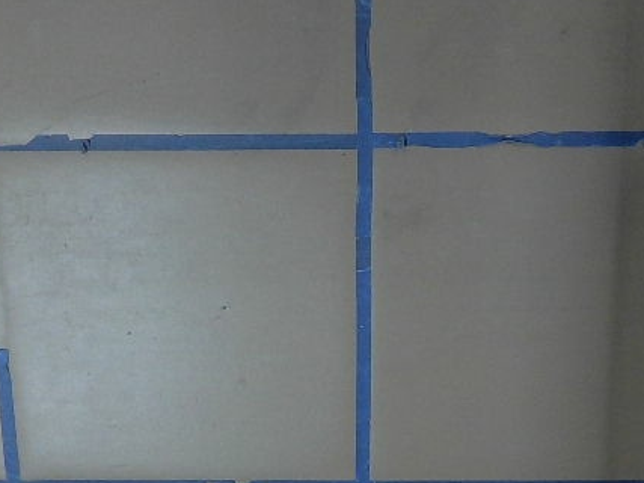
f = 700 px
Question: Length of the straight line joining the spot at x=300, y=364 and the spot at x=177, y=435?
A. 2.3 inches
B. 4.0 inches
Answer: B. 4.0 inches

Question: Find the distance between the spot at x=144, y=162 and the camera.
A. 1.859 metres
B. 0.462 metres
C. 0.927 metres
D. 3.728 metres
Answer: B. 0.462 metres

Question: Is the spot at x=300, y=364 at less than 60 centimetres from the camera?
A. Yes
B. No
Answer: A. Yes

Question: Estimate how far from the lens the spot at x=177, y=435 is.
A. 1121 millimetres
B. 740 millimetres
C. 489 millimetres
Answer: C. 489 millimetres

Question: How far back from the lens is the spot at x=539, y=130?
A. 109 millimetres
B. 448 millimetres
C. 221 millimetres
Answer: B. 448 millimetres

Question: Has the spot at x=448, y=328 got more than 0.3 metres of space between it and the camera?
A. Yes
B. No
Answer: A. Yes

